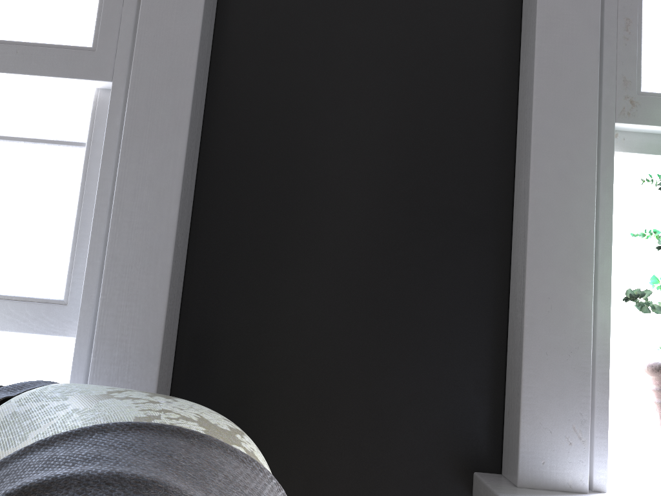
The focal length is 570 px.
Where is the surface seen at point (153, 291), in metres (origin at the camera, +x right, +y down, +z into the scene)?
(-0.46, 0.08, 1.50)

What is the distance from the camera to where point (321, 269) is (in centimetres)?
165

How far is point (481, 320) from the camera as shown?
64.1 inches

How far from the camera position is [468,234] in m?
1.66

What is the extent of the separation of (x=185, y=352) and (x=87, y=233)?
43cm

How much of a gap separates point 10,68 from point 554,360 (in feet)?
5.54

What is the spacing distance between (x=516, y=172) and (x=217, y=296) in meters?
0.94

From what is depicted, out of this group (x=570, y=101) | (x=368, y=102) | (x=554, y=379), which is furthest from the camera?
(x=368, y=102)

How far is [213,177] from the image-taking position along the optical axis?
1.68m

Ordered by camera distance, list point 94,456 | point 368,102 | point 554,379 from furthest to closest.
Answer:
point 368,102, point 554,379, point 94,456

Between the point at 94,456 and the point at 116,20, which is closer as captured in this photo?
the point at 94,456

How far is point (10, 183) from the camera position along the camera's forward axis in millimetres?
1654

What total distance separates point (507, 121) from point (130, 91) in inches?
42.7

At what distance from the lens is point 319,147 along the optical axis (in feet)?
5.57

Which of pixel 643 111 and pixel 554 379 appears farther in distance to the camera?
pixel 643 111

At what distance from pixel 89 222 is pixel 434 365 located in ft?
3.45

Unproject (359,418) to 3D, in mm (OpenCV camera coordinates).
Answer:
(80, 444, 1594)

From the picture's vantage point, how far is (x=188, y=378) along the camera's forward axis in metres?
1.61

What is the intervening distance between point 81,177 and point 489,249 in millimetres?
1189

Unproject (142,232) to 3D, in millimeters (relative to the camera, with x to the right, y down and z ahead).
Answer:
(-499, -71, 1523)

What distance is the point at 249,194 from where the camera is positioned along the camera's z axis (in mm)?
1679

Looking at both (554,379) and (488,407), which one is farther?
(488,407)

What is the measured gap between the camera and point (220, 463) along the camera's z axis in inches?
23.4
